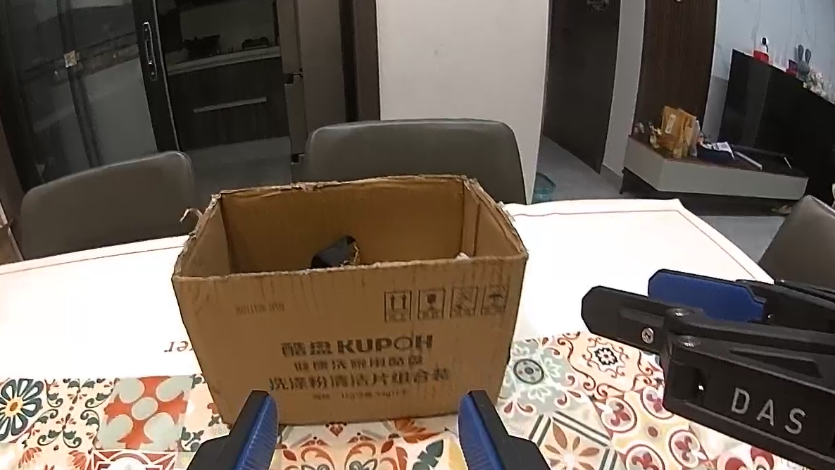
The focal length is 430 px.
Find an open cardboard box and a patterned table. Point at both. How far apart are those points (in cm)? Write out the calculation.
Open cardboard box: pixel (353, 319), depth ≈ 27.6 cm
Patterned table: pixel (35, 430), depth ≈ 32.8 cm
Offset in the image plane ≈ 35.1 cm
Depth offset = 32.8 − 27.6 = 5.2 cm
Straight-line distance = √(offset in the image plane² + depth offset²) = √(35.1² + 5.2²) = 35.5 cm
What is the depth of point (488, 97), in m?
1.33
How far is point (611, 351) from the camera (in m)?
0.39
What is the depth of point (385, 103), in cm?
132.3
